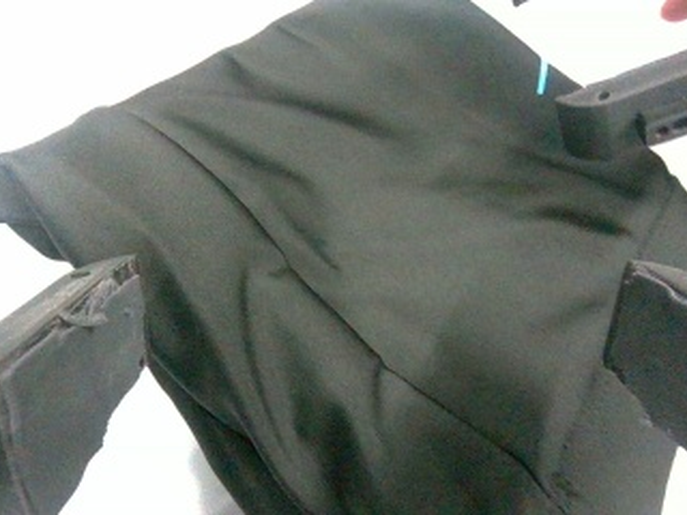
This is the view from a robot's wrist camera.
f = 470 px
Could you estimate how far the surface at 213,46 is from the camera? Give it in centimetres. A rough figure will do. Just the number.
19
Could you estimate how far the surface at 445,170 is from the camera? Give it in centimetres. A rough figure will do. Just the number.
17
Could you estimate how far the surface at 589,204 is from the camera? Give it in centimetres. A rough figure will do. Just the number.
18
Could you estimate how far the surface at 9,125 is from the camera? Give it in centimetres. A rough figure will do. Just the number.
16
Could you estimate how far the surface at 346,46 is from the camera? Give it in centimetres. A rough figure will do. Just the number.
19
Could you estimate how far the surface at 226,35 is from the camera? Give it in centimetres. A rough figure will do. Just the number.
20
